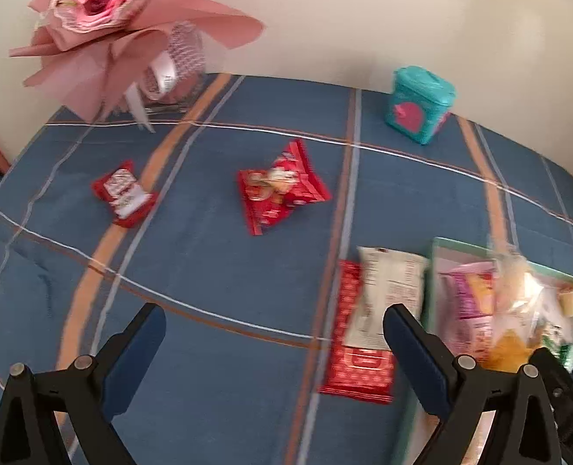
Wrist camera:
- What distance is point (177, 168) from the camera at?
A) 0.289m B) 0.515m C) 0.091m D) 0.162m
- A
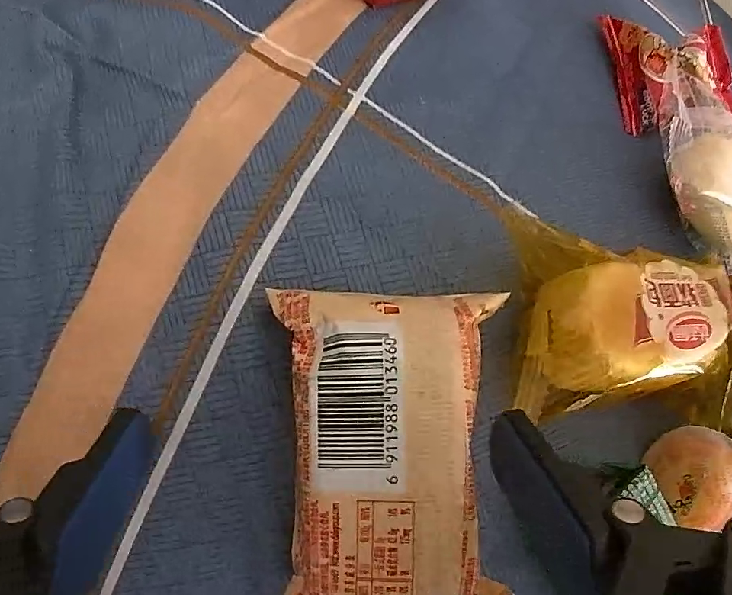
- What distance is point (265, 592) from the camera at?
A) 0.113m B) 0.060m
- A
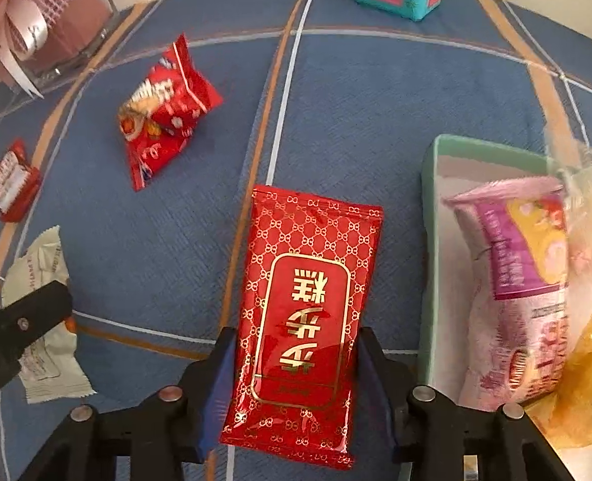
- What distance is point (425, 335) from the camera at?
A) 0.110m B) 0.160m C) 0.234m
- A
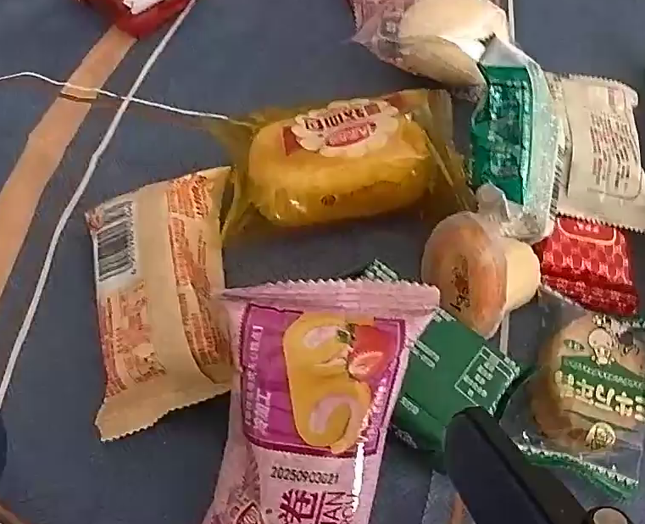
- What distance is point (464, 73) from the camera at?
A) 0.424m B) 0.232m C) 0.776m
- B
